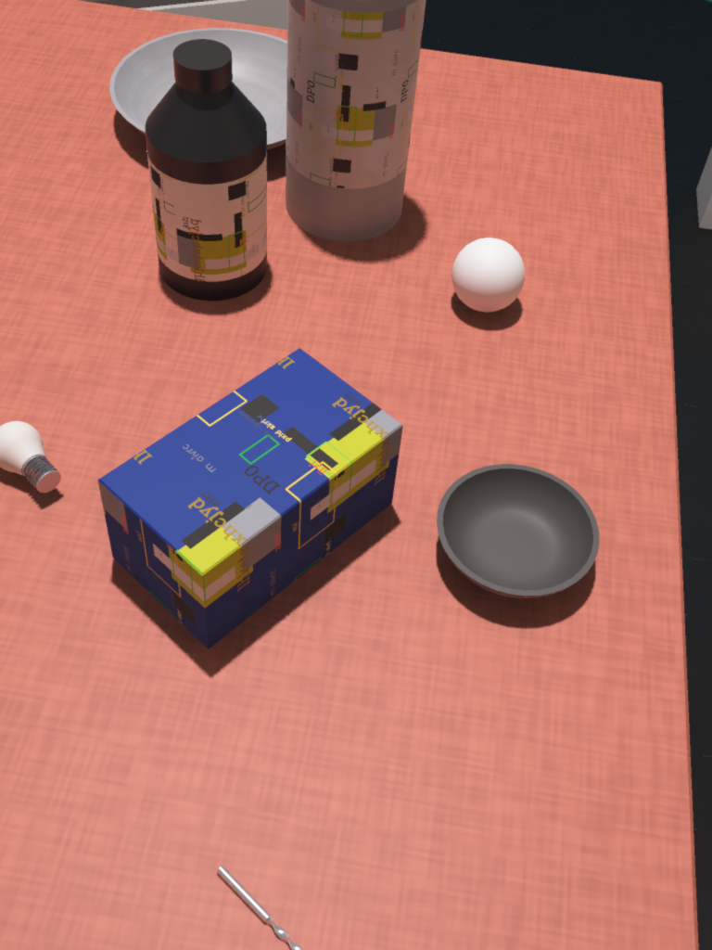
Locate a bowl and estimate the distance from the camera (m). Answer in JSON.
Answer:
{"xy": [517, 531], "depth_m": 0.542}

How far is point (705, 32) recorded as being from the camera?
273.0 cm

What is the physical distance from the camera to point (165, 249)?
625 mm

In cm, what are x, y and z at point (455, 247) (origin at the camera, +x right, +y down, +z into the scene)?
(6.3, -14.4, 68.7)

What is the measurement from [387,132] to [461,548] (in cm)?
25.8

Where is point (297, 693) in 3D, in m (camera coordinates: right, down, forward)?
(-0.026, 0.097, 0.482)

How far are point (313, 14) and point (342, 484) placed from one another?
0.262 metres

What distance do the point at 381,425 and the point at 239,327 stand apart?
16.0 cm

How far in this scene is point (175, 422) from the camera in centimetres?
57.9

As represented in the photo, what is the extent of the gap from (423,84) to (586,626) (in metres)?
0.467

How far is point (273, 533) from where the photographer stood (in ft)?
1.550

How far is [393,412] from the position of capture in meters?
0.593

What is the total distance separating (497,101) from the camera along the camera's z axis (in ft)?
2.612

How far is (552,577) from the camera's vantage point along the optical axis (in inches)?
20.60

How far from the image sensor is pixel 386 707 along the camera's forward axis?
1.577 feet

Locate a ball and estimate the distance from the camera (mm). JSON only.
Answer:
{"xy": [488, 275], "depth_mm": 617}

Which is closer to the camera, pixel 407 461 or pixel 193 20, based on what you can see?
pixel 407 461

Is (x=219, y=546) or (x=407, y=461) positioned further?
(x=407, y=461)

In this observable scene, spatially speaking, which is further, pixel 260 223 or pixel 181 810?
pixel 260 223
